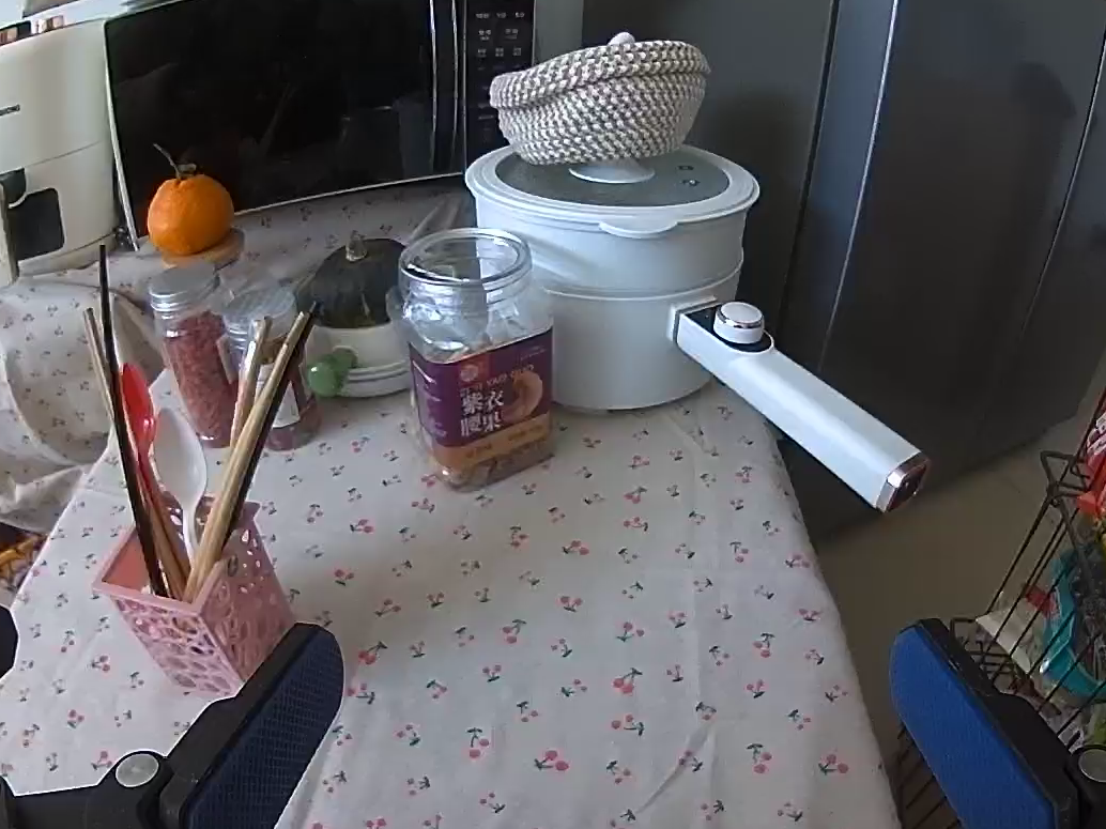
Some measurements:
Question: Which of the holder stand jars located at [478, 354] or the white spoon located at [180, 458] would come nearer the other if slid leftward in the camera's view?
a: the holder stand jars b: the white spoon
Answer: a

Question: If the holder stand jars located at [478, 354] and the black chopstick located at [122, 425] were packed into a tray keeping their left-to-right order from the photo, which end would the black chopstick located at [122, 425] go in, right or left?
a: left b: right
Answer: a

Question: To hold on to the white spoon located at [180, 458] for as long as possible while panning, which way should the camera go, left or right?
a: right b: left
Answer: b

